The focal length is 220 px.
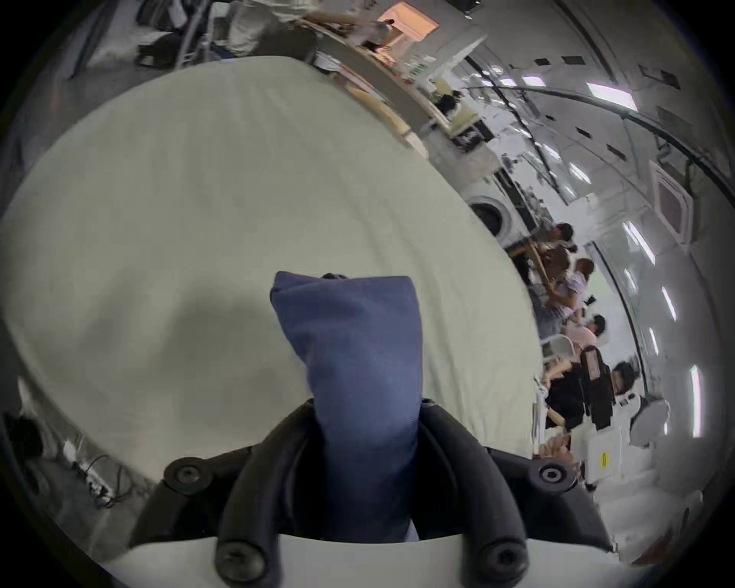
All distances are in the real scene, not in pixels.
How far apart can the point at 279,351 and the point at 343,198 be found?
10.28 inches

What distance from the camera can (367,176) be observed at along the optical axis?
41.9 cm

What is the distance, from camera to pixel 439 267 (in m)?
0.475

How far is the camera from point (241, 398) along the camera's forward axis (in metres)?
0.157

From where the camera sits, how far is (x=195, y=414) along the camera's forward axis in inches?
4.90

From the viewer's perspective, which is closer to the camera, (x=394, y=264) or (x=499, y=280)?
(x=394, y=264)

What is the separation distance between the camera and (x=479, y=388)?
0.423 metres

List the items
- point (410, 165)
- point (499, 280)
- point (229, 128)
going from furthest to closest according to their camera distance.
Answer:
point (499, 280), point (410, 165), point (229, 128)

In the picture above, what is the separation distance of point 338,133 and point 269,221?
341 millimetres

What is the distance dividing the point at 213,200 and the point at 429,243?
43.3cm

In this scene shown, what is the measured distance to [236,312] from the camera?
18.3 centimetres

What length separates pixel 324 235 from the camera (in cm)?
28.7

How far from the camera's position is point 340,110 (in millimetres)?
493

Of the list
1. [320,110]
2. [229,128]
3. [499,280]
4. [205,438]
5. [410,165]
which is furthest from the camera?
[499,280]

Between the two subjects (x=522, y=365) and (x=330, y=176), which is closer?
(x=330, y=176)

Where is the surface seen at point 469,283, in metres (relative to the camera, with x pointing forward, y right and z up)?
(0.566, 0.283, 0.031)

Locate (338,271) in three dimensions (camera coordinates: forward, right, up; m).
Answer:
(0.283, -0.039, 0.030)

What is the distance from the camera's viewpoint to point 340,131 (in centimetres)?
43.1

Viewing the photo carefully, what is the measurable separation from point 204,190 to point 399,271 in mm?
312

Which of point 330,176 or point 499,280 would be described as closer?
point 330,176

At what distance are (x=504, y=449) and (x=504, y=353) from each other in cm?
29.8

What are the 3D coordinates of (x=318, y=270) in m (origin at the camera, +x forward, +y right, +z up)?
(0.263, -0.061, 0.030)

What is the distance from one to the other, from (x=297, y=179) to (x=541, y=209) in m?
1.963
